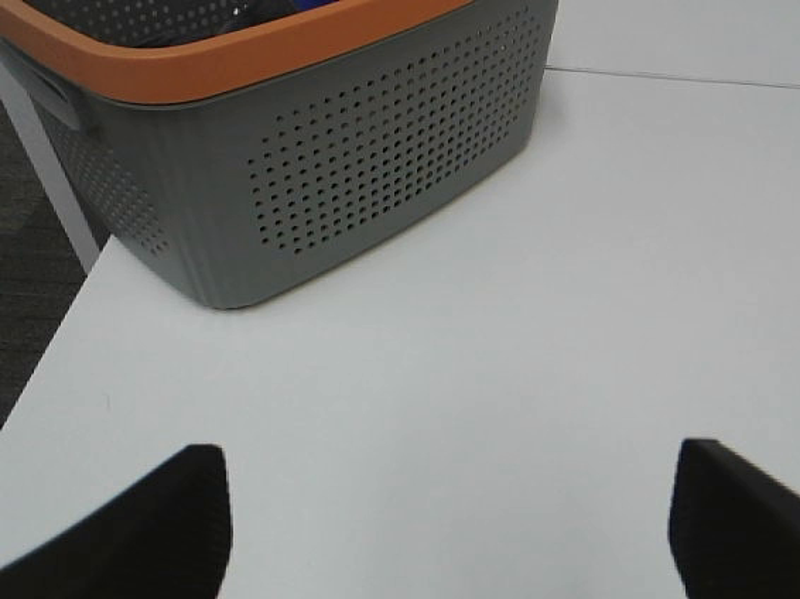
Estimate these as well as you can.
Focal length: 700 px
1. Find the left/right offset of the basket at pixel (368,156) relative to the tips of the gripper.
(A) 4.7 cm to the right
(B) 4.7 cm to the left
B
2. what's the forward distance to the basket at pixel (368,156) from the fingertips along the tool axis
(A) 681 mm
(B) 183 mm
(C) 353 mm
C
